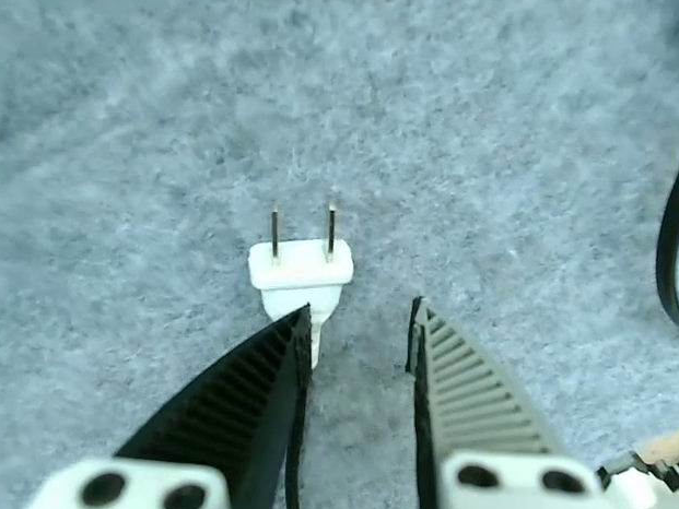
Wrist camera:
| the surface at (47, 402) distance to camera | 133 mm. |
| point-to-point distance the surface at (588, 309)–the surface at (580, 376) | 31 mm. |
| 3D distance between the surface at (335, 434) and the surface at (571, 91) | 121 mm. |
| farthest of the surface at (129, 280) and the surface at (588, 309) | The surface at (588, 309). |
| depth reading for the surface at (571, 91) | 111 mm. |
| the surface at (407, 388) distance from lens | 156 mm. |
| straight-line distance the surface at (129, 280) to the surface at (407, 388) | 88 mm. |
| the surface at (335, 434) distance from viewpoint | 162 mm. |
